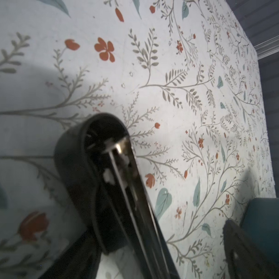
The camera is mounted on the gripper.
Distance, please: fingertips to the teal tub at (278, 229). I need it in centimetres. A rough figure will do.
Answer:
about 22 centimetres
